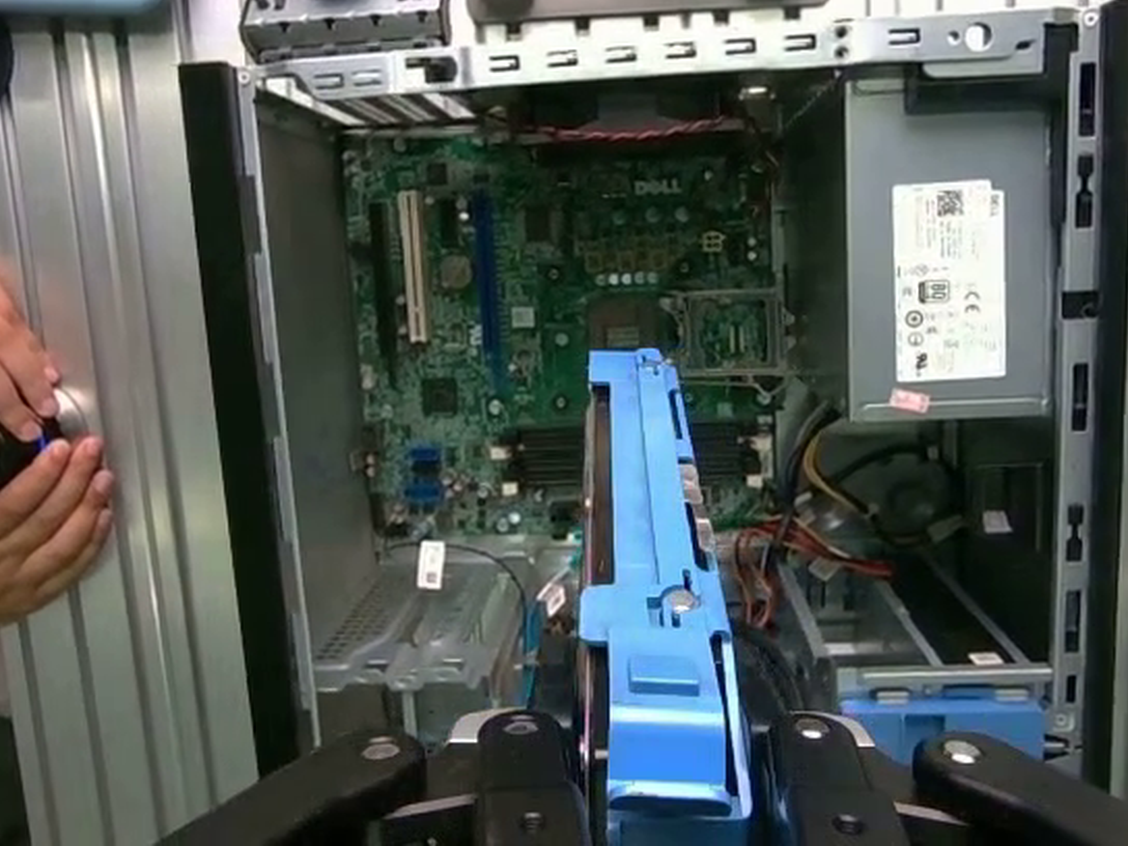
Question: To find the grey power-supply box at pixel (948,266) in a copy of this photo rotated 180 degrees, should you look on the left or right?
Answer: Left.

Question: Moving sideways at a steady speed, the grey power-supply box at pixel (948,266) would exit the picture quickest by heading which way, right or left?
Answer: Right.

